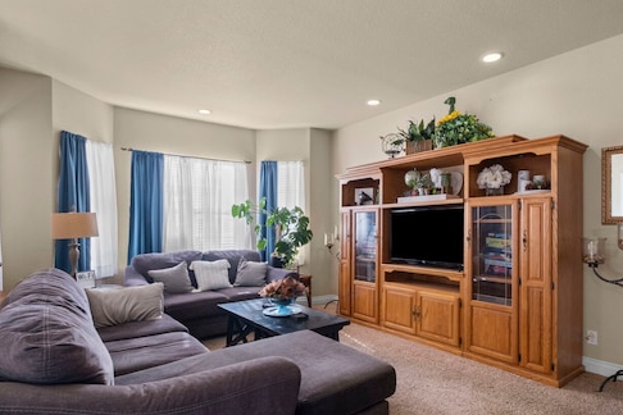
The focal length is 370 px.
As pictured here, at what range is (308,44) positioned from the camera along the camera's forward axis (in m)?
2.97

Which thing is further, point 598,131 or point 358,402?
point 598,131

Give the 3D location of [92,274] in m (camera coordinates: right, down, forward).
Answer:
(-2.32, 0.72, 3.98)

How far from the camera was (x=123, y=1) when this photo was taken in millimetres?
2451

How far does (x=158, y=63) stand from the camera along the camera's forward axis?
336cm

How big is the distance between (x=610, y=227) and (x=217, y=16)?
3349 mm

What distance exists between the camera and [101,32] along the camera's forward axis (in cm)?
285

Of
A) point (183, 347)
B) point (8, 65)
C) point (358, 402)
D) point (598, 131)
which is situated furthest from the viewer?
point (8, 65)

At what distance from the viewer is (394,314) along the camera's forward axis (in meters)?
3.98

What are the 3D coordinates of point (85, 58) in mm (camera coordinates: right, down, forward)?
(-1951, -1287, 3307)

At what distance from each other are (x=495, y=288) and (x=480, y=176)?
1.03 metres

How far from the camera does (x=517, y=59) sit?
10.5 ft

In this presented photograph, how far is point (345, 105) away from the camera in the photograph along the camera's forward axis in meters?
4.52

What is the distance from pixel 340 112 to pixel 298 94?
33.8 inches

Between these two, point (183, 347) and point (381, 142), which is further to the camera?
point (381, 142)

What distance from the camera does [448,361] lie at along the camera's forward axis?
315 cm

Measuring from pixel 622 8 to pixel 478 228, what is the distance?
72.4 inches

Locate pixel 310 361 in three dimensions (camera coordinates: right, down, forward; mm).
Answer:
(0, 837, 1958)

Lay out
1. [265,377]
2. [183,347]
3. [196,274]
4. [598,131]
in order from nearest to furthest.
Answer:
1. [265,377]
2. [183,347]
3. [598,131]
4. [196,274]

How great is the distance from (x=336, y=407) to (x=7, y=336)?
128 cm

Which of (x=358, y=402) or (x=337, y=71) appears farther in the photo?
(x=337, y=71)

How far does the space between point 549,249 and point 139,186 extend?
4554 millimetres

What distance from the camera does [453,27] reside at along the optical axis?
267 centimetres
